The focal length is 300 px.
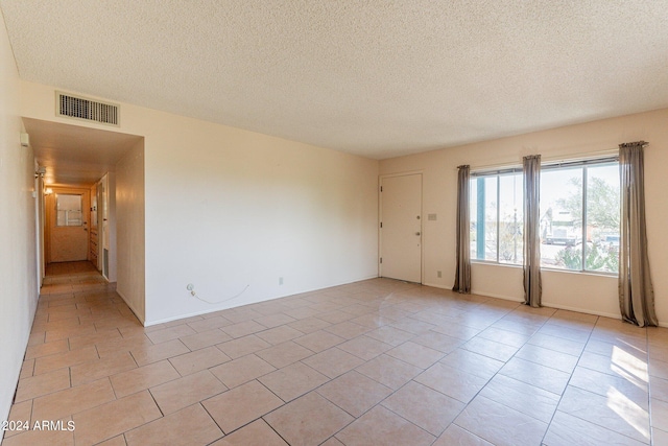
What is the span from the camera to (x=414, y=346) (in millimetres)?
3055

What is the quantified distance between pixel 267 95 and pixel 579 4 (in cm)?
261

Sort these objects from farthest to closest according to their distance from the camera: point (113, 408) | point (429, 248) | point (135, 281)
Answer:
point (429, 248), point (135, 281), point (113, 408)

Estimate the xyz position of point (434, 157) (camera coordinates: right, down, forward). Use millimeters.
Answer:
(1906, -1244, 5695)

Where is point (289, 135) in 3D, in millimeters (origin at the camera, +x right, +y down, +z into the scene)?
(-696, -1375, 4719)

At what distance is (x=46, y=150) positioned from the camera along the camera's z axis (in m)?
4.18

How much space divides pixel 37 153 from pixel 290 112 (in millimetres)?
3805

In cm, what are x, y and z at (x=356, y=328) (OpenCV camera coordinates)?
(26, 124, 353)

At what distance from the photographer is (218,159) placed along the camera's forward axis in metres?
4.14

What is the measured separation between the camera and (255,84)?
295 cm

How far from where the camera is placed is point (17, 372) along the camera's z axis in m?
2.31

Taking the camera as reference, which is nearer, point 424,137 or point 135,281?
point 135,281

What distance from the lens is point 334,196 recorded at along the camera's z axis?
5.77m

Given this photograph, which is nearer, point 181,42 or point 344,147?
point 181,42

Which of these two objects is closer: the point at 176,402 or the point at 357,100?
the point at 176,402

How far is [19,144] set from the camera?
2.60 meters

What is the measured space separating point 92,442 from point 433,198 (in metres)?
5.43

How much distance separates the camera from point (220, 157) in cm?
416

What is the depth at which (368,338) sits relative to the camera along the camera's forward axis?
323 cm

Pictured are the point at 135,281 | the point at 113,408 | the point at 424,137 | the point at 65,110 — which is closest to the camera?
the point at 113,408

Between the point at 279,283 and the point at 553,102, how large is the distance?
172 inches

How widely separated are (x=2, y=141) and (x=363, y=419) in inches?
113

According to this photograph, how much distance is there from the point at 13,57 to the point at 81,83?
55 cm
